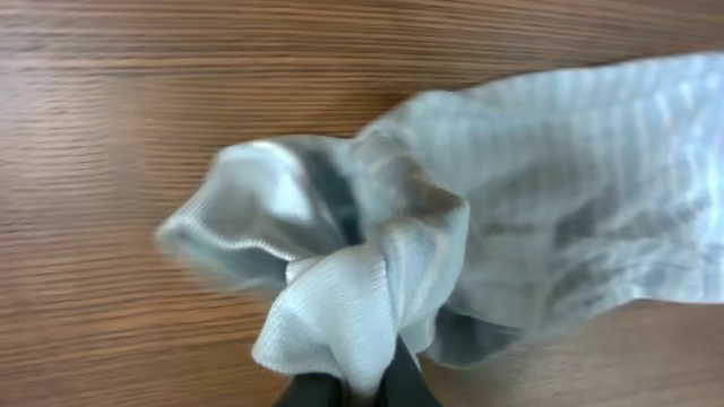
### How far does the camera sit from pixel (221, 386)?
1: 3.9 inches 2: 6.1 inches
2: 6.1 inches

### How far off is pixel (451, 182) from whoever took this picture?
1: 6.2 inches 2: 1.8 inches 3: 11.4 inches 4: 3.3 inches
1: 6.2 inches

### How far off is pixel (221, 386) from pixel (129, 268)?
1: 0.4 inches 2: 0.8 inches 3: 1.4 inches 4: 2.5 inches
4: 2.5 inches

